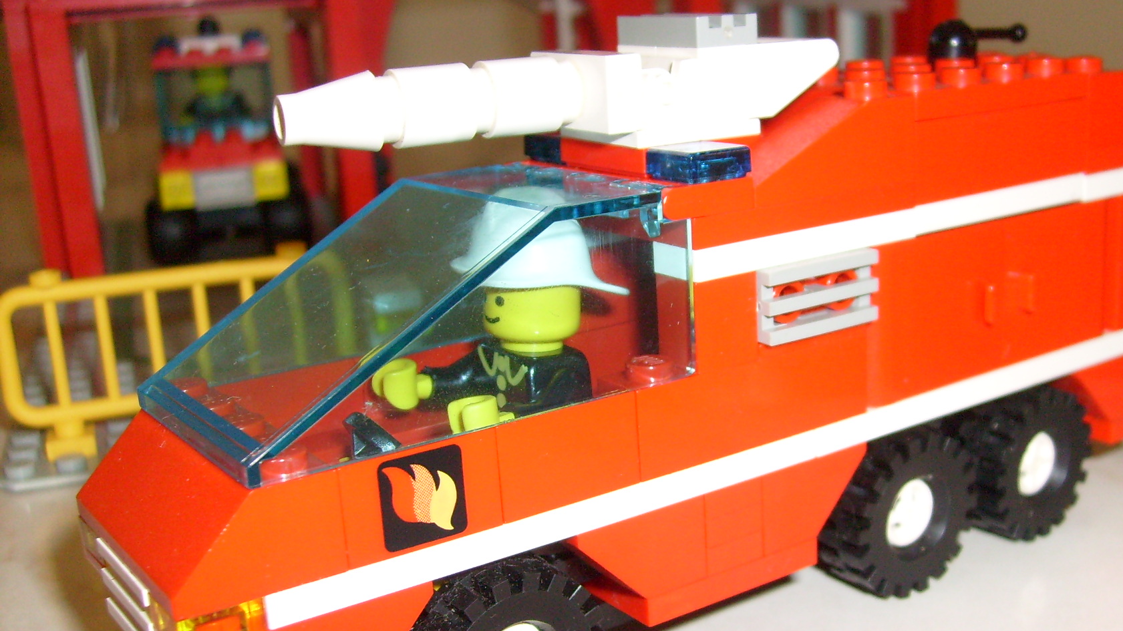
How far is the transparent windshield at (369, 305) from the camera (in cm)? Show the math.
Edge pixels: (138, 397), (655, 264)
Physical span ~ 5.4 cm
Span in the image = sqrt((655 - 138)**2 + (397 - 264)**2) = 534 px
Focal length ~ 1380 px
Distance from the camera = focal length * physical span / span in the image = 1380 * 5.4 / 534 = 14.0 cm
